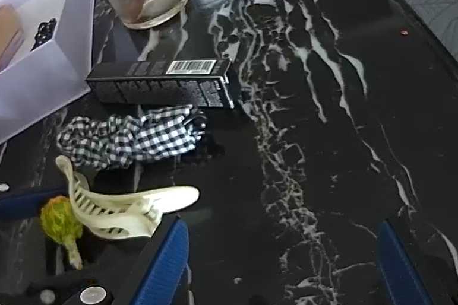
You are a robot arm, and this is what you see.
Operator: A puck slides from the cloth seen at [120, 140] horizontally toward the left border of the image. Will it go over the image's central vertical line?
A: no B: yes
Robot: A
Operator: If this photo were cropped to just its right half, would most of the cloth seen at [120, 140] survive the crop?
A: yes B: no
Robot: B
